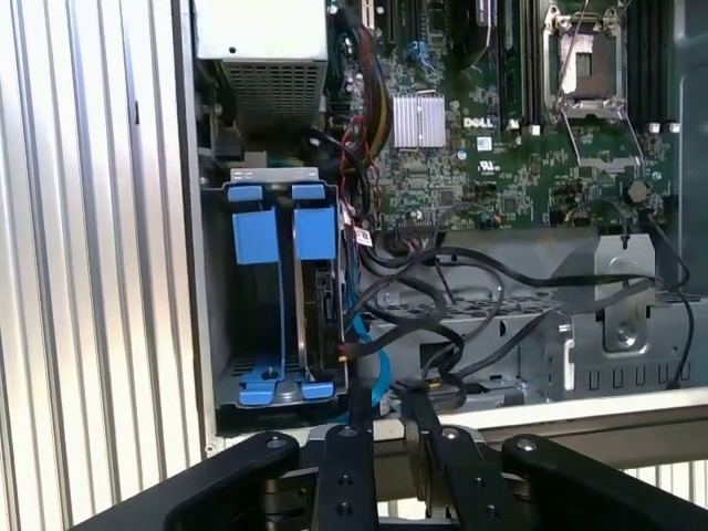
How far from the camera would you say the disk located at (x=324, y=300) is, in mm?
234
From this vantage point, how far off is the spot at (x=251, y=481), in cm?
10.3
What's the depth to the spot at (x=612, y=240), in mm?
315
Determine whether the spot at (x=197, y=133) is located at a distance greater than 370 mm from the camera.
no
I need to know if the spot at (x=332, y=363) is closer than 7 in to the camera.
no
